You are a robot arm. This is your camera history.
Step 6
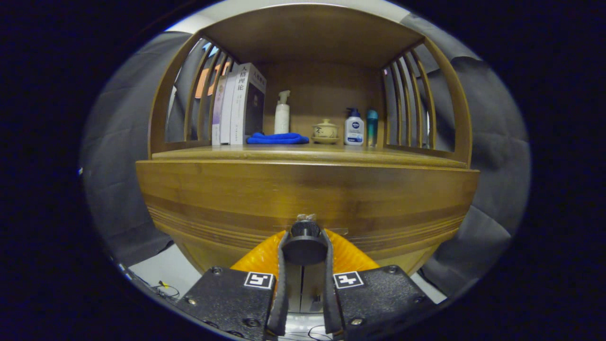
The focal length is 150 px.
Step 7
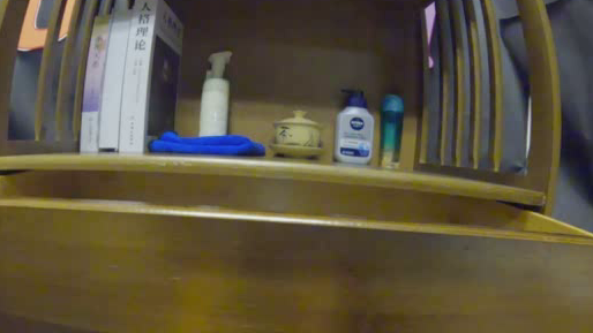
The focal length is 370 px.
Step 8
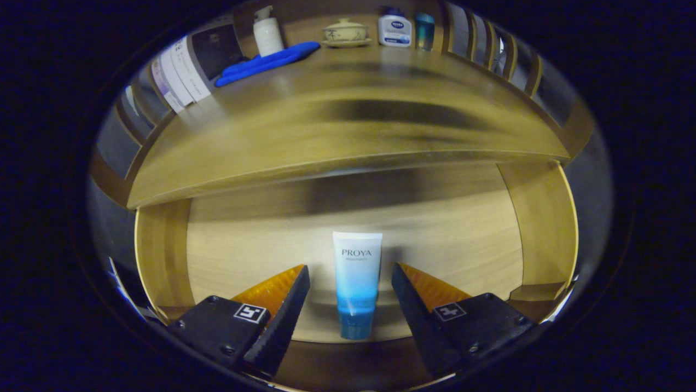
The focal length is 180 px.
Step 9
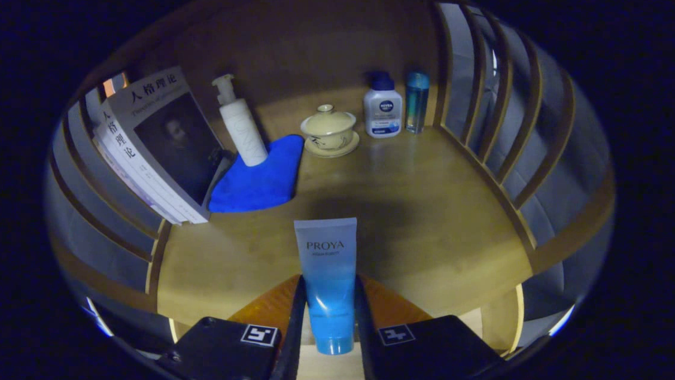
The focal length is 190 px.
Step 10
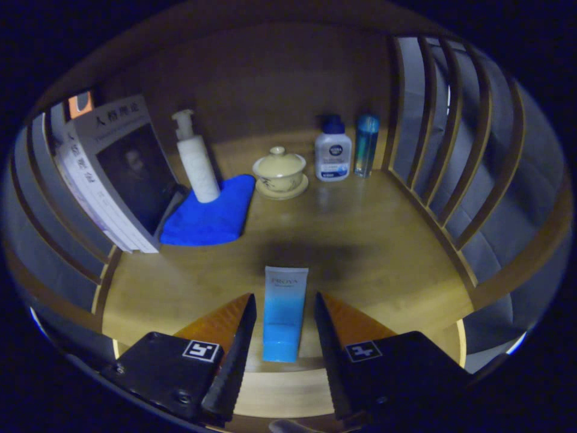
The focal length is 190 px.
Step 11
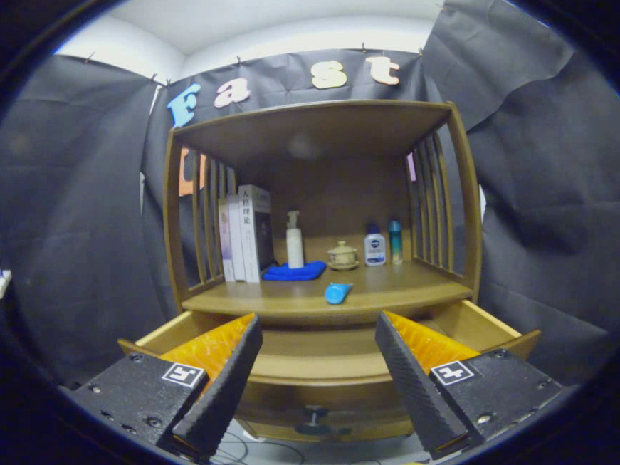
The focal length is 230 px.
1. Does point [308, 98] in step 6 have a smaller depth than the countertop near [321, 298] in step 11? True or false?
false
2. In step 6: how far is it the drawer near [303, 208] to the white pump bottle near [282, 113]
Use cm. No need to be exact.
40 cm
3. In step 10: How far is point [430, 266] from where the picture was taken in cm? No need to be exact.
16 cm
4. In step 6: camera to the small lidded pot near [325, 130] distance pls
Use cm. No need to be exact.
42 cm
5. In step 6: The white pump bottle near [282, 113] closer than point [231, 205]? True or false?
false
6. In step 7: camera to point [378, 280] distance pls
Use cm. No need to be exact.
13 cm
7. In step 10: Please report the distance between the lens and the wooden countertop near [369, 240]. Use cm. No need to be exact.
20 cm
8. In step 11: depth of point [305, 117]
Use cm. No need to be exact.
38 cm
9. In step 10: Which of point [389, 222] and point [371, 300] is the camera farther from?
point [389, 222]
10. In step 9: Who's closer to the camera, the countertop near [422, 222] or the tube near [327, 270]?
the tube
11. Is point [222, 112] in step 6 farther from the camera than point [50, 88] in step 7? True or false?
false
